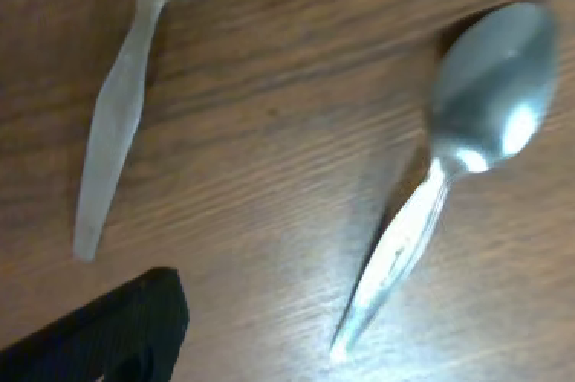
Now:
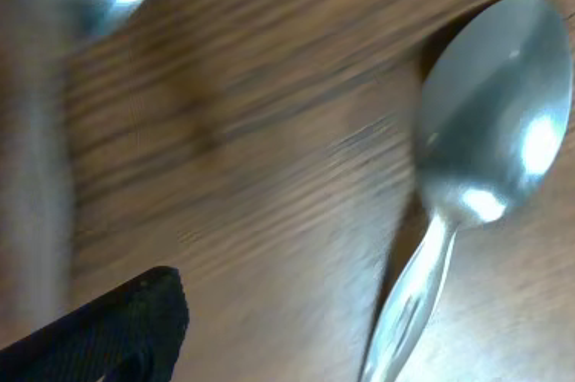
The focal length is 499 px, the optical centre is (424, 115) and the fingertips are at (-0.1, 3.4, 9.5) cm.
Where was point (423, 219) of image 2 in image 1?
[423, 174]
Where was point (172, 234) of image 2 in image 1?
[214, 160]
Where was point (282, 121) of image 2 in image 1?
[326, 76]
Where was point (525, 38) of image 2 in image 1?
[525, 38]
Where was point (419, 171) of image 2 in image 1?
[428, 130]
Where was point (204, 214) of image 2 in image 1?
[245, 146]
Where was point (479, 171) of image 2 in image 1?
[475, 137]
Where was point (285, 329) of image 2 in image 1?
[291, 257]
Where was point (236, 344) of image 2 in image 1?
[250, 263]
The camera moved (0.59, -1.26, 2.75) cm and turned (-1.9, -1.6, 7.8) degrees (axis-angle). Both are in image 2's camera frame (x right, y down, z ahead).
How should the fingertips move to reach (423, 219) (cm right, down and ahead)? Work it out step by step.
Match in image 1: (423, 174)
Lens distortion: small
Corrected for the turn = (423, 174) rotated by (1.9, 1.6, -7.8) degrees = (444, 156)
Parallax in y = 156 - 219 = -63 px
Pixels from centre = 156 - 115 = 41 px
Depth = (focal length × move down - pixels from centre × move ahead) / parallax = (499 × (-1.26) - 41 × 2.75) / (-63) = (-628.74 - 112.75) / (-63) = -741.49 / (-63) = 11.8 cm
Right of the camera = (x - centre x) × depth / focal length = (423 - 424) × 11.8 / 499 = 0.0 cm
Down from the camera = (y - centre y) × depth / focal length = (219 - 115) × 11.8 / 499 = 2.5 cm
Offset = (right, down, depth) - fingertips = (0.0, 2.5, 11.8) - (-0.1, 3.4, 9.5) = (0.1, -0.9, 2.3) cm
If I closed now, would that point be between the fingertips? no
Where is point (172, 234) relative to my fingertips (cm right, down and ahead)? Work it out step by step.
Match in image 1: (214, 160)
Lens distortion: small
Corrected for the turn = (214, 160) rotated by (1.9, 1.6, -7.8) degrees = (238, 170)
Parallax in x = 238 - 172 = 66 px
Pixels from centre = 238 - 424 = -186 px
Depth = (focal length × move right - pixels from centre × move ahead) / parallax = (499 × 0.59 - (-186) × 2.75) / 66 = (294.41 - (-511.5)) / 66 = 805.91 / 66 = 12.2 cm
Right of the camera = (x - centre x) × depth / focal length = (172 - 424) × 12.2 / 499 = -6.2 cm
Down from the camera = (y - centre y) × depth / focal length = (234 - 115) × 12.2 / 499 = 2.9 cm
Offset = (right, down, depth) - fingertips = (-6.2, 2.9, 12.2) - (-0.1, 3.4, 9.5) = (-6.1, -0.5, 2.7) cm
If I closed now, would that point be between the fingertips? no
